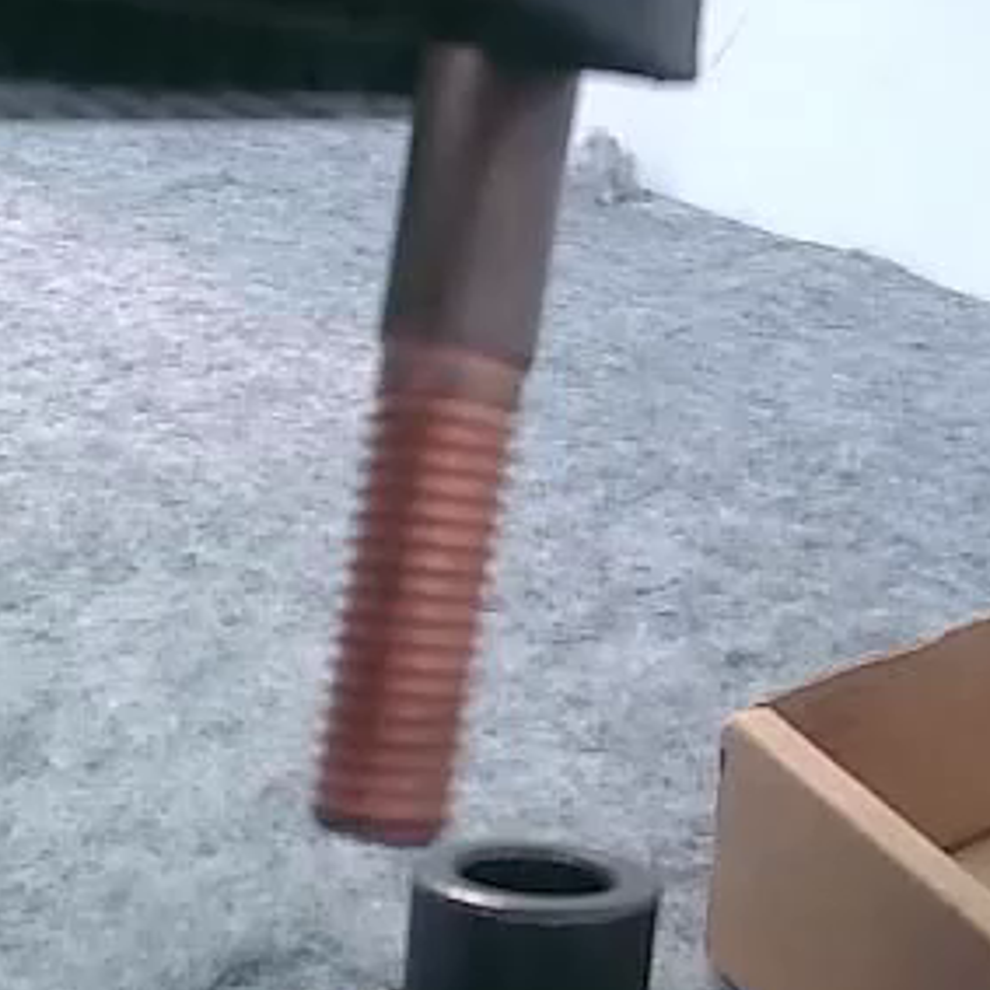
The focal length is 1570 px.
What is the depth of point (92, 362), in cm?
36.5
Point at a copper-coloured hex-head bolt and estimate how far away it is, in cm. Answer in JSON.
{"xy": [467, 278], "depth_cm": 9.7}
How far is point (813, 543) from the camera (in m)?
0.32
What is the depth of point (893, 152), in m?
0.46
